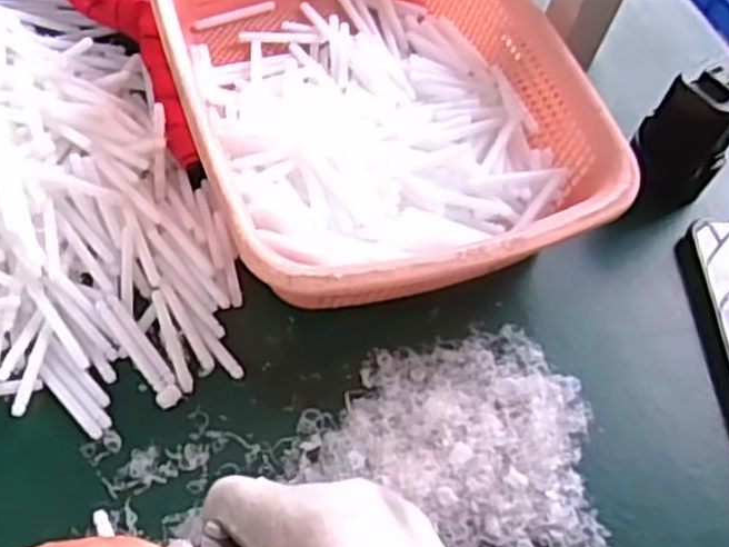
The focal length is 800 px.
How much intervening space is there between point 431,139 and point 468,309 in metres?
0.099

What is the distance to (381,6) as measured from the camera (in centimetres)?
55.5

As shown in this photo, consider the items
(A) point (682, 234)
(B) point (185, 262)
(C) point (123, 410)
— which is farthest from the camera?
(A) point (682, 234)

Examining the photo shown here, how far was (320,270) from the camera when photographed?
37.2 cm

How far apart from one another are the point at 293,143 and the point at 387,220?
0.072 metres

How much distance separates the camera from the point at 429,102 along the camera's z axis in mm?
492

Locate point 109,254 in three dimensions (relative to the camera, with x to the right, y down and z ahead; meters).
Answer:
(-0.139, -0.011, 0.425)

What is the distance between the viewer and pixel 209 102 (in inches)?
18.57

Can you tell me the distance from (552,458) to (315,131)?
0.708 ft

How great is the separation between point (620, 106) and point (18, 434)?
43.1cm

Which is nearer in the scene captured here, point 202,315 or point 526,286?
point 202,315

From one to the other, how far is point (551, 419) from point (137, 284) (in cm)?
22.4

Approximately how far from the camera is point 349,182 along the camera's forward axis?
17.20 inches

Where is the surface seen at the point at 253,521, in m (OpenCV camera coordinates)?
(-0.038, 0.086, 0.276)

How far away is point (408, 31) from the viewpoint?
0.544m

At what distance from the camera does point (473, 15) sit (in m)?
0.529

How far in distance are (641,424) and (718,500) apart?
0.160 ft

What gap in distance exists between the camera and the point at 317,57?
0.532 meters

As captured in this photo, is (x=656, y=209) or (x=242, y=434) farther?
(x=656, y=209)

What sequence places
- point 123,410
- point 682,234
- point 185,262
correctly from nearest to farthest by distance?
1. point 123,410
2. point 185,262
3. point 682,234

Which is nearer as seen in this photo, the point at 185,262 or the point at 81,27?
the point at 185,262

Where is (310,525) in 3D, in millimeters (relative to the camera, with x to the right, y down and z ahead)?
(-18, 84, 268)

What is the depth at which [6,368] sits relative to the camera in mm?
392
